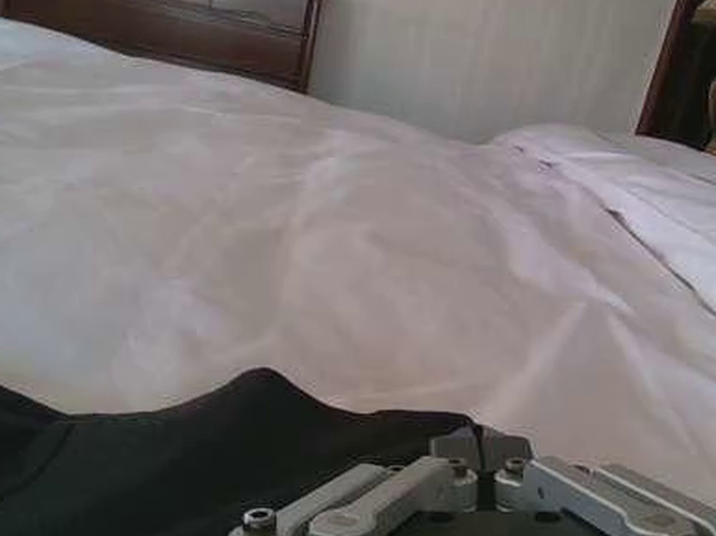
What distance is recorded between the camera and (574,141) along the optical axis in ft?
4.046

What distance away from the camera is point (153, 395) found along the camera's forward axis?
0.348 m

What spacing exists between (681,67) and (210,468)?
3.426 meters

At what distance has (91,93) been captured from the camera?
0.903m

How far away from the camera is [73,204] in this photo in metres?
0.533

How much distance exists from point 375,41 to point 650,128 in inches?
52.52

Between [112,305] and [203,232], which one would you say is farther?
[203,232]

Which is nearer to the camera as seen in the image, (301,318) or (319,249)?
(301,318)

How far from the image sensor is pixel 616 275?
0.643 meters

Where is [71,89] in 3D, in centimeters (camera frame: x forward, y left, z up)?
(90.1, 33.4, 21.0)

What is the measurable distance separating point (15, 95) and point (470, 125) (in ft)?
9.167

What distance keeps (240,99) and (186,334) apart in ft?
2.523

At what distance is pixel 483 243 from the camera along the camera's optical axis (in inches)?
25.23

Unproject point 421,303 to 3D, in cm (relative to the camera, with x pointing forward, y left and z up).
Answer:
(49.7, -4.5, -2.4)

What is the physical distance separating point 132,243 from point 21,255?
0.068 metres

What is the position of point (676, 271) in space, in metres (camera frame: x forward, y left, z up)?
(0.727, -0.331, -0.004)

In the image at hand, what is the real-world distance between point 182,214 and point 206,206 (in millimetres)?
34

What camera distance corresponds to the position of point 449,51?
3.304 m

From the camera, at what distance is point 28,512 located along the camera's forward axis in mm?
254

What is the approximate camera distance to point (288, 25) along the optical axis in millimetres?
2828

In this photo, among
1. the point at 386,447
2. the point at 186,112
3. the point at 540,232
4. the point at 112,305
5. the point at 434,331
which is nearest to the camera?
the point at 386,447

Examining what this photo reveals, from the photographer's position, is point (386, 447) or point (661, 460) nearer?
point (386, 447)

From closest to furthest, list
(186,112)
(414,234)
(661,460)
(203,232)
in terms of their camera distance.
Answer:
(661,460)
(203,232)
(414,234)
(186,112)
